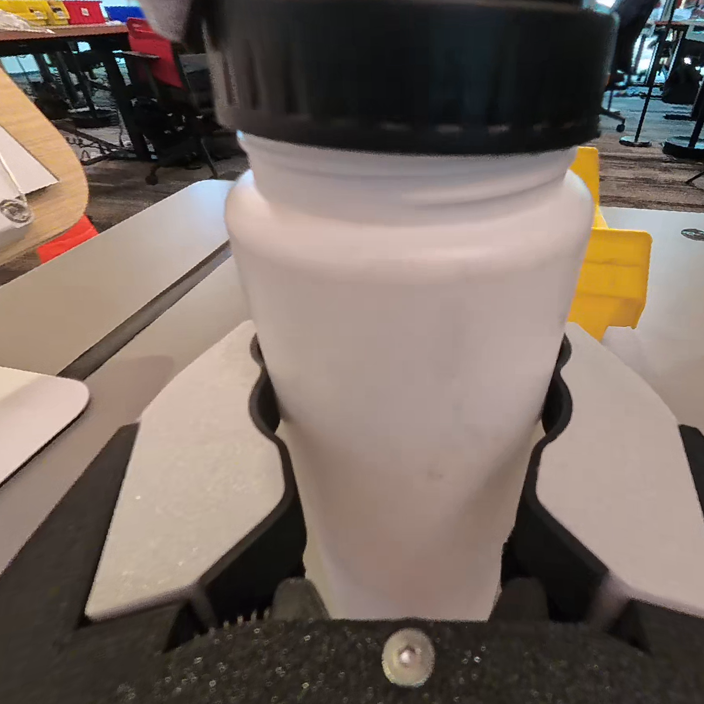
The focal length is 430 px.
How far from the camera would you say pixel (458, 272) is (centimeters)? 6.0 centimeters
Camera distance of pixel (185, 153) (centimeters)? 303.4 centimeters
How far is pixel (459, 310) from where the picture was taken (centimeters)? 6.4 centimeters
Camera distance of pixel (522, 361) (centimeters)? 7.6 centimeters
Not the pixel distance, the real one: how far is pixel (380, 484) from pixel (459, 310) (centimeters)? 4.6 centimeters
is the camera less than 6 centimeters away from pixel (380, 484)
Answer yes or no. no
